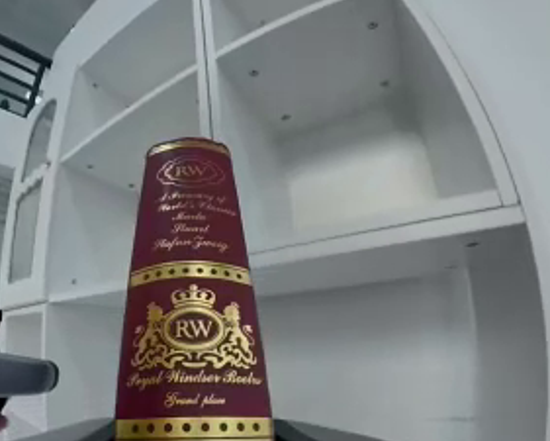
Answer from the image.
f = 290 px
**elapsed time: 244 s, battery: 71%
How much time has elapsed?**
244 s

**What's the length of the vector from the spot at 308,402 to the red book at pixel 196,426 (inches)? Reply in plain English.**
The segment joining the spot at 308,402 and the red book at pixel 196,426 has a length of 19.3 in.

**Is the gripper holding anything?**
It isn't clear whether the gripper is touching the dark red object in front of it.

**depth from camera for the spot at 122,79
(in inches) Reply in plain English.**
The image puts the spot at 122,79 at a depth of 29.3 in.

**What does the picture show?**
A dark red book spine with gold lettering and a crest stands in front of empty white shelves.

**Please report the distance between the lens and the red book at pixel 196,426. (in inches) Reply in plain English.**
By my estimate, the red book at pixel 196,426 is 2.8 in from the camera.

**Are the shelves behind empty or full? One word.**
Empty

